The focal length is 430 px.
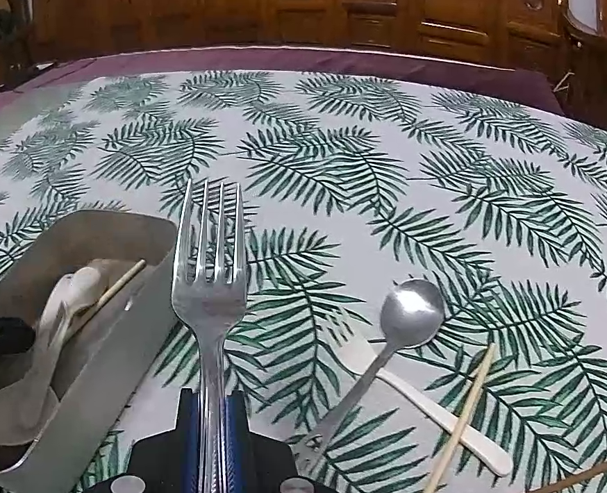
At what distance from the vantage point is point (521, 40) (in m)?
1.016

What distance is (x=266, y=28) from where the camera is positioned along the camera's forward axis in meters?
1.269

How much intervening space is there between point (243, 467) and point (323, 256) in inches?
10.20

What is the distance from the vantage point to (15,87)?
135.3 centimetres

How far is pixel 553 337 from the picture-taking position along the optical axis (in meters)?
0.271

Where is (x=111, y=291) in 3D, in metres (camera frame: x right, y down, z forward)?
(-0.147, 0.034, 0.305)

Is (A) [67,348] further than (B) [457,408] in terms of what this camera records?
Yes

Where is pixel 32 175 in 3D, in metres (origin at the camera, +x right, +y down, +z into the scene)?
(-0.360, -0.108, 0.493)

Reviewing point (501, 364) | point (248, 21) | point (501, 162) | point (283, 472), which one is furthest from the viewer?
point (248, 21)

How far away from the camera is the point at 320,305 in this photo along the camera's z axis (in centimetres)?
30.0

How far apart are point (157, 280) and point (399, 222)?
21.4cm

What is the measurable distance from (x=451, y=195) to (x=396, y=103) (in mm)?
227

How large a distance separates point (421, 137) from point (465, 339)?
0.292 metres

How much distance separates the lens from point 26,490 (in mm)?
164

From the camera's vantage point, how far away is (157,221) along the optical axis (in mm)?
294

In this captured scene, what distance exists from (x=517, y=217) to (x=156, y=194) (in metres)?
0.359

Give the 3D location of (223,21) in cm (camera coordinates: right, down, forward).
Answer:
(-22.9, -77.5, 130.1)

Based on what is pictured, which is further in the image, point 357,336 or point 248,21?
point 248,21

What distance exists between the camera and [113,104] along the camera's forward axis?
0.662 m

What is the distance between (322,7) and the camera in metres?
1.187

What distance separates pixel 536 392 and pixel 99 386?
0.889 feet

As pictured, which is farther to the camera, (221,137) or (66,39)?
(66,39)

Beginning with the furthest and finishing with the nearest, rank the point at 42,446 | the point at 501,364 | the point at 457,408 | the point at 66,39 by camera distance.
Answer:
1. the point at 66,39
2. the point at 501,364
3. the point at 457,408
4. the point at 42,446
